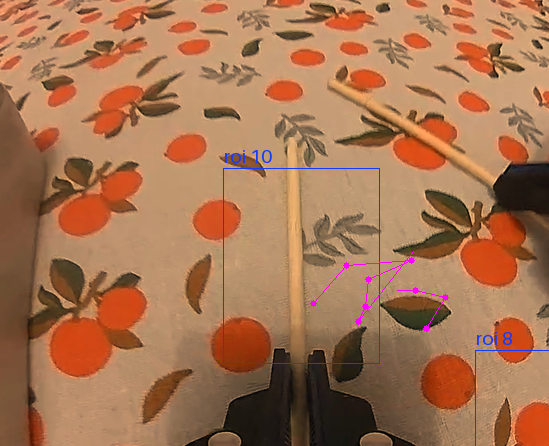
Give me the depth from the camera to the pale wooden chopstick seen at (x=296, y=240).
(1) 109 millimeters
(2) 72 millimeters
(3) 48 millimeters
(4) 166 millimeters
4
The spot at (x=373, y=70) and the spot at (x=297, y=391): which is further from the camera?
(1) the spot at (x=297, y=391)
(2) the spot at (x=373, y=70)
2
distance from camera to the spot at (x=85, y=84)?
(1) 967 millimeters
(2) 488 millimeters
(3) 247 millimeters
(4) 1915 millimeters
3
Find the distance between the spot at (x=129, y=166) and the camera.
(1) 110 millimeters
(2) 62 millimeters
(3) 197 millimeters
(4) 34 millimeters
3
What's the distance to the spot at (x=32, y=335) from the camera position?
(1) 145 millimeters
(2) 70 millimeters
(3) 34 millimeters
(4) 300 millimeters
1
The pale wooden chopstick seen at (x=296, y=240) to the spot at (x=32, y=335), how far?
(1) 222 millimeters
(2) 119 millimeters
2
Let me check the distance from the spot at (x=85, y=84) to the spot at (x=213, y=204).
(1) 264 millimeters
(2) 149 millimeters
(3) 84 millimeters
2
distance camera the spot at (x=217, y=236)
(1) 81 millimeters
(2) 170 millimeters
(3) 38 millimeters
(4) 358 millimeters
2
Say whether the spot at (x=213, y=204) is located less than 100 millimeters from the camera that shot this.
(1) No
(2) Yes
1
